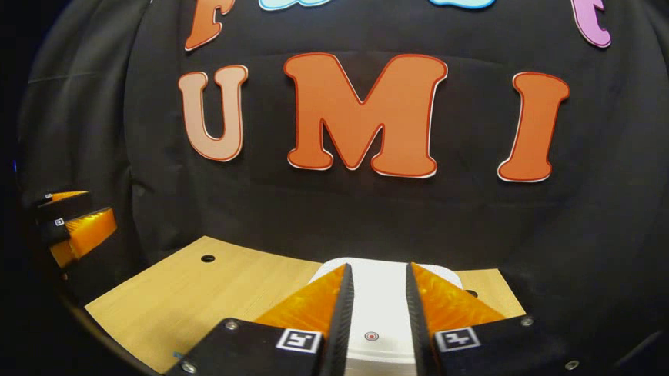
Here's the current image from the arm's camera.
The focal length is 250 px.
**Question:** Which lies at a shorter distance from the camera: the spot at [209, 215] or the spot at [515, 91]? Answer in a sentence.
**Answer:** In the depth comparison of the spot at [209, 215] and the spot at [515, 91], the closer one is the spot at [515, 91].

**Question:** Let me check the distance from the spot at [209, 215] to the spot at [515, 91]. [meters] Answer in a sentence.
**Answer:** A string stretched from the spot at [209, 215] to the spot at [515, 91] would measure 1.046 metres.

**Question:** Tell me how far into the scene the spot at [453, 89] sits, measured from the camera. [meters] Answer in a sentence.
**Answer:** The camera is separated from the spot at [453, 89] by 0.460 metres.

**Question:** Which is the far one, the spot at [428, 15] or the spot at [287, 252]? Answer in a sentence.
**Answer:** Ranking the spot at [428, 15] and the spot at [287, 252] by depth, the farther comes out as the spot at [287, 252].

**Question:** depth of the spot at [282, 128]
[meters] Answer in a sentence.
**Answer:** Seen from the camera, the spot at [282, 128] lies at a depth of 0.607 metres.

